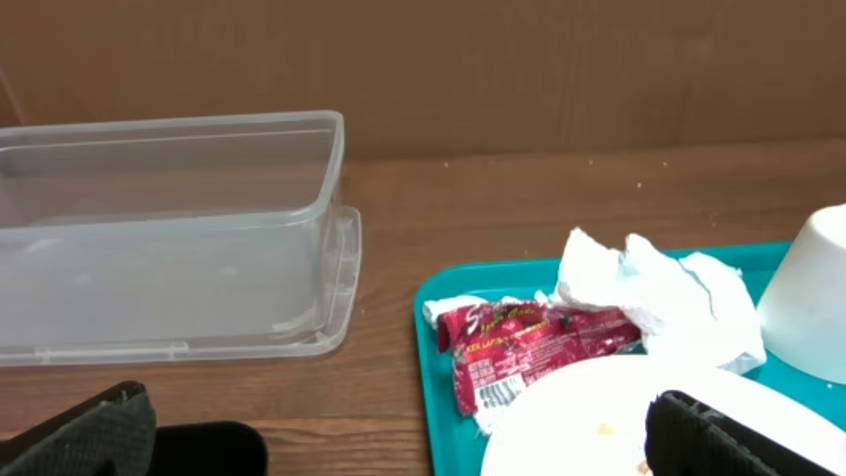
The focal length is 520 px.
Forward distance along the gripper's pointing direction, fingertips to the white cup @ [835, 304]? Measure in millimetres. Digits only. 164
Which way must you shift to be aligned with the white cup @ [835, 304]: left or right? right
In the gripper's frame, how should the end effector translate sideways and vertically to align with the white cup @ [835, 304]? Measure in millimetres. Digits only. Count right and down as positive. [237, 89]
